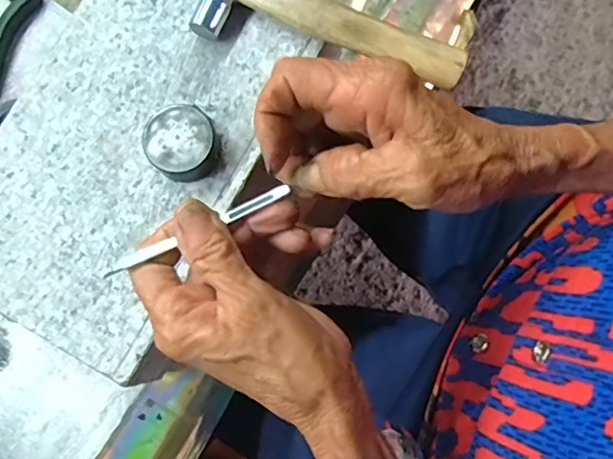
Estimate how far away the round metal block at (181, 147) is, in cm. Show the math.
Edges: (141, 142), (221, 142)
True size ≈ 4.3 cm
Size in pixels = 221 − 141 = 80 px
Focal length ≈ 560 px
Depth = focal length × true size / size in pixels = 560 × 4.3 / 80 = 30.1 cm
